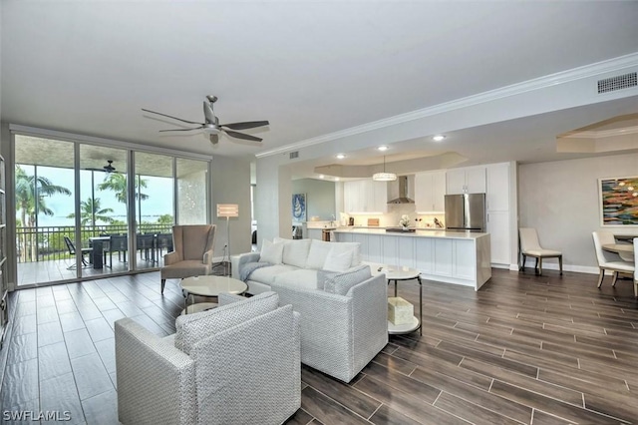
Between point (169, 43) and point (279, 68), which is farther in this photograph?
point (279, 68)

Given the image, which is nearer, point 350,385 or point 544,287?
point 350,385

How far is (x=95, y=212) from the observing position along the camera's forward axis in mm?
5781

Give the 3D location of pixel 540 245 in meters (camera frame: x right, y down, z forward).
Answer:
(5.15, 0.78, 6.50)

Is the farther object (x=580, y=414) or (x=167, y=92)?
(x=167, y=92)

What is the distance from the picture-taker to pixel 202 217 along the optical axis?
7.44m

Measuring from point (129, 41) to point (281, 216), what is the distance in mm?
4464

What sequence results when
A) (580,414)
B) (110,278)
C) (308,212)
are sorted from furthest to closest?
(308,212) > (110,278) > (580,414)

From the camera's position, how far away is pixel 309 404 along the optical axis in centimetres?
198

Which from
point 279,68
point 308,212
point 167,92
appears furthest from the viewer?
point 308,212

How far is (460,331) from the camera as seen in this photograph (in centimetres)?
311

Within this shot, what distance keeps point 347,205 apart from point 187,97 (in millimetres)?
6871

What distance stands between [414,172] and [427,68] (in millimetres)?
5095

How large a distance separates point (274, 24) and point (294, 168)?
4560mm

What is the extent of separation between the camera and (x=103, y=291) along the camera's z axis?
4.75 metres

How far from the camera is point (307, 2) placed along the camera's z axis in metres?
2.09

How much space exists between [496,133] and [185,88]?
14.1 feet

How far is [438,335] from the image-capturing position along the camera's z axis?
3020 mm

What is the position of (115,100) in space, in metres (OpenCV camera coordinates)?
(-2.78, -1.53, 3.82)

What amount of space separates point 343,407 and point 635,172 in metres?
7.35

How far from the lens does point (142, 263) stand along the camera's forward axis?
21.1ft

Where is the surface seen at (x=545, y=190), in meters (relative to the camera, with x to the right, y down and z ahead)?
(5.24, -0.52, 6.46)

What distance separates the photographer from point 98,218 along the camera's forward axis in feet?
19.1
